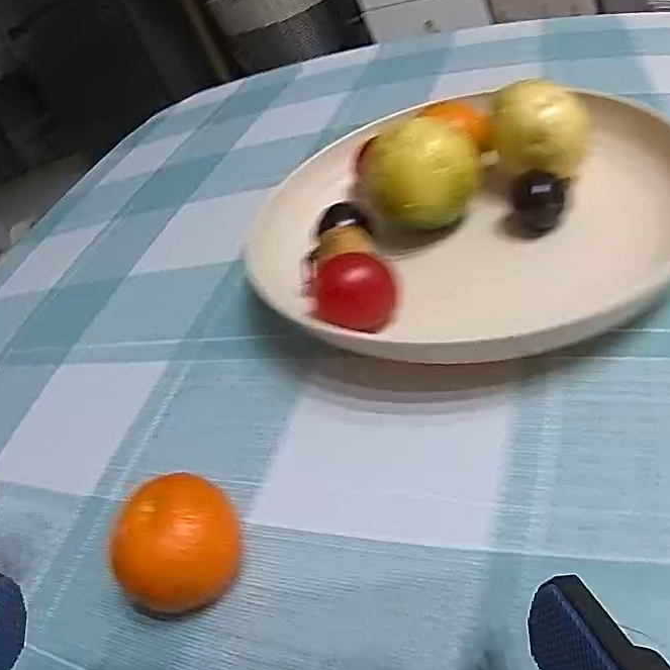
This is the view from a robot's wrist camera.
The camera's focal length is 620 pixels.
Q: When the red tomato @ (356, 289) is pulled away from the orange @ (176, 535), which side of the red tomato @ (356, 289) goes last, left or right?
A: left
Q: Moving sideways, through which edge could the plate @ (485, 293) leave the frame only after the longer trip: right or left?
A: left
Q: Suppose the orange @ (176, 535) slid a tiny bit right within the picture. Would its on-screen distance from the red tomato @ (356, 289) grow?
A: no
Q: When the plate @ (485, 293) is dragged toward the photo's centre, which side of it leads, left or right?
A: left
